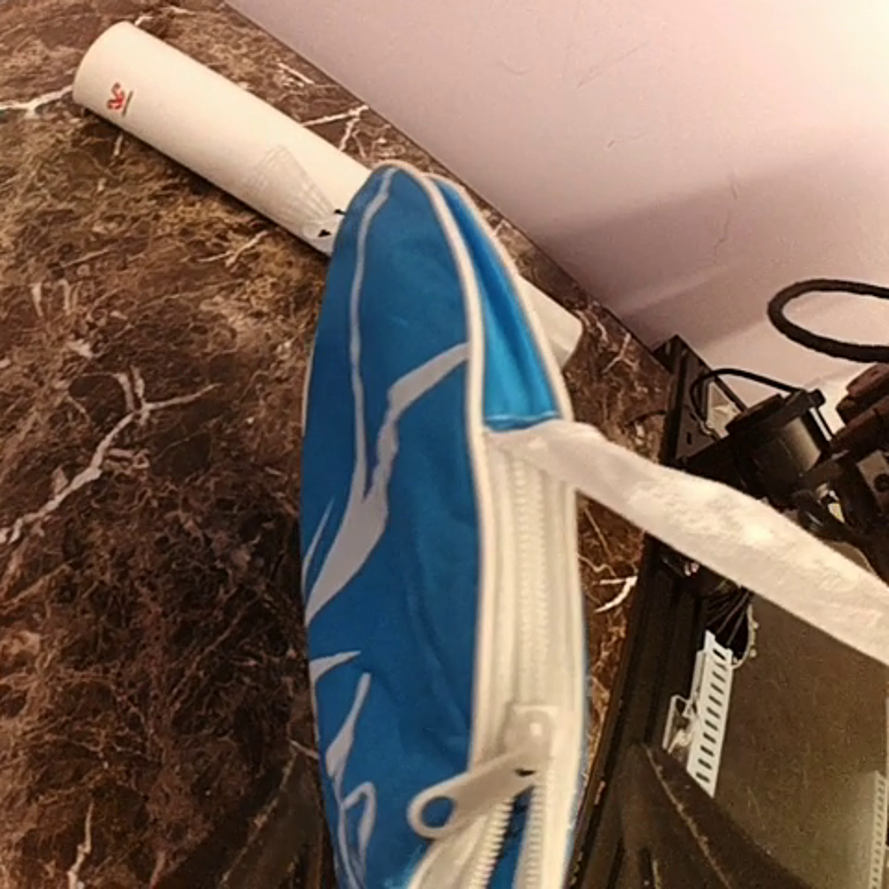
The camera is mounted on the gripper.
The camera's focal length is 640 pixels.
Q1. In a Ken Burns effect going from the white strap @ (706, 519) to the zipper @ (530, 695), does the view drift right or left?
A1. left

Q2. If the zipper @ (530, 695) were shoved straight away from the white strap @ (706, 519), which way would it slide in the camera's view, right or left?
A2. left

